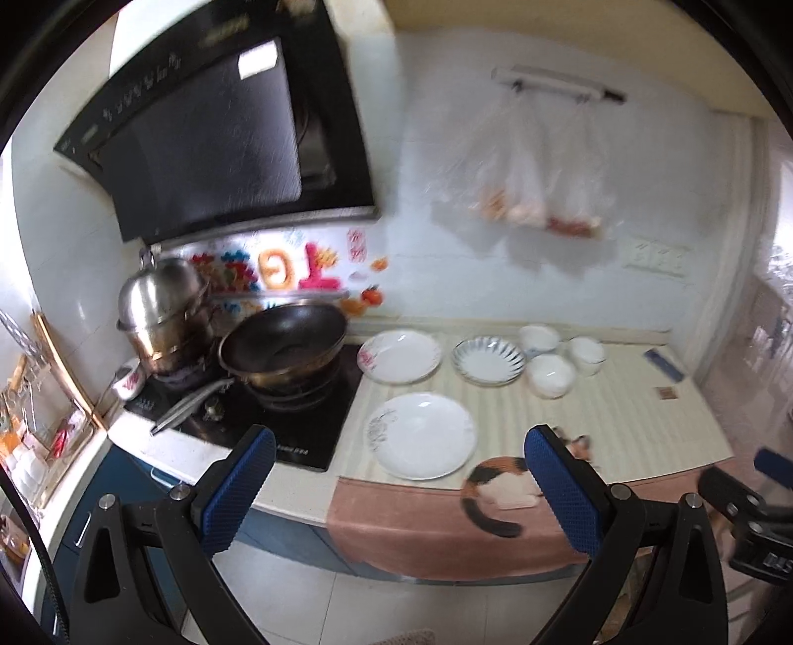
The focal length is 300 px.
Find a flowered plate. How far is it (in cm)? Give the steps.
Pixel: (399, 356)
Endpoints: (357, 357), (441, 357)
Size in pixels = 441 - 357 = 84 px
Actual size ≈ 20.9 cm
Distance = focal length × actual size / size in pixels = 300 × 20.9 / 84 = 74.6 cm
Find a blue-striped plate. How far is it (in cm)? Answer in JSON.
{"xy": [488, 358], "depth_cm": 75.0}
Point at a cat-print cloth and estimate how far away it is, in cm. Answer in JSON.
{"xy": [496, 491], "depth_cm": 44.9}
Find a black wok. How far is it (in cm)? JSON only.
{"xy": [285, 345], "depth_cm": 71.2}
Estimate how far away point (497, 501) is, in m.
0.433
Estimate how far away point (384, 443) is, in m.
0.553
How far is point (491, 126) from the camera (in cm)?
48.7
